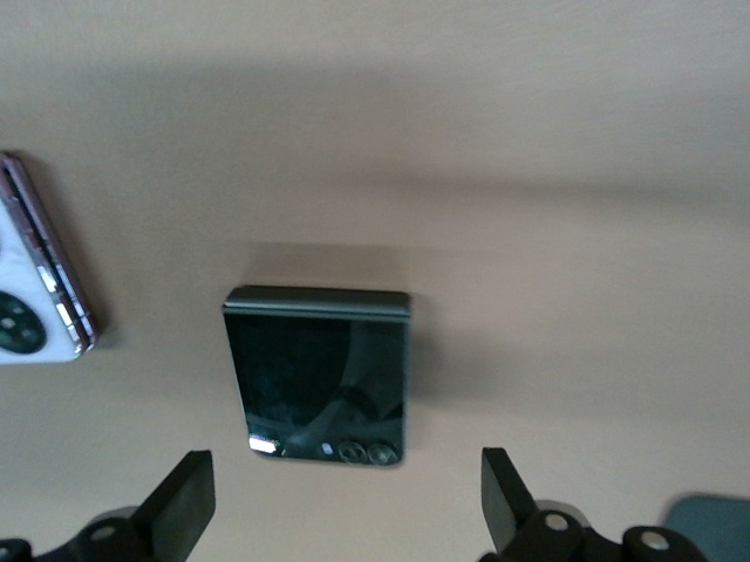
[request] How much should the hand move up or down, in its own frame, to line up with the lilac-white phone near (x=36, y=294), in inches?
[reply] up 2.3 in
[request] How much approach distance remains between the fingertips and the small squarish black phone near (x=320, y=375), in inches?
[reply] 0.6 in
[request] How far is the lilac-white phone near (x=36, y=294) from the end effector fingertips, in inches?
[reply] 5.3 in
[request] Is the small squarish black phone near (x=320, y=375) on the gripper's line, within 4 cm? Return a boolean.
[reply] true
